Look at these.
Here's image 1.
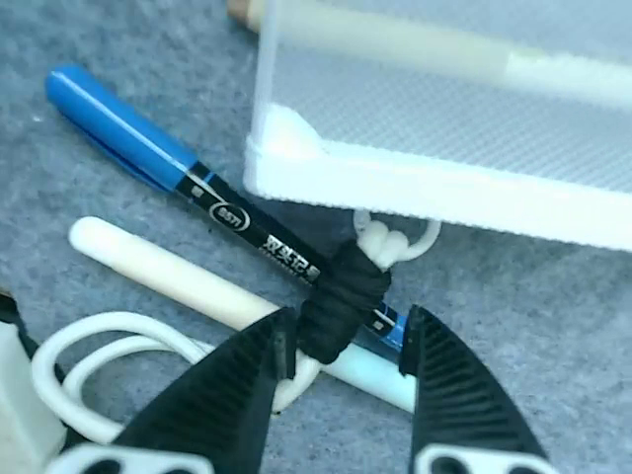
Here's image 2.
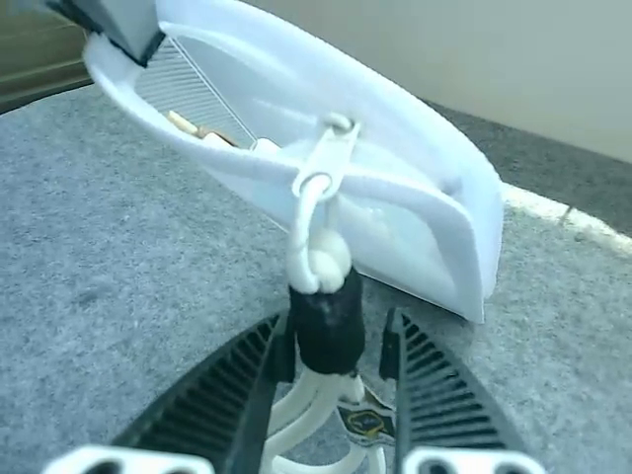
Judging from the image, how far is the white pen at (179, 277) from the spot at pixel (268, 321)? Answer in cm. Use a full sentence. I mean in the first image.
The distance separating the white pen at (179, 277) and the spot at pixel (268, 321) is roughly 3.0 cm.
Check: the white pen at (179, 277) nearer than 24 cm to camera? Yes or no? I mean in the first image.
Yes
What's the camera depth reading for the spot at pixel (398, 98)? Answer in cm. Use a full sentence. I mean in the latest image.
The camera sees the spot at pixel (398, 98) at a depth of 9.8 cm.
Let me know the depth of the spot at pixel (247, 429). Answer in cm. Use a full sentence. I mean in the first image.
The depth of the spot at pixel (247, 429) is 8.8 cm.
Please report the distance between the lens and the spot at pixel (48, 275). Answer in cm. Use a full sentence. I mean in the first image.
The camera depth at the spot at pixel (48, 275) is 13.9 cm.
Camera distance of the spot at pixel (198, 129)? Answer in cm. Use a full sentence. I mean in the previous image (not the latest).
The distance from the camera to the spot at pixel (198, 129) comes out to 12.1 cm.
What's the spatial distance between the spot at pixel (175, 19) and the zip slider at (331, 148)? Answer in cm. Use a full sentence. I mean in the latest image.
The spot at pixel (175, 19) and the zip slider at (331, 148) are 6.7 cm apart.
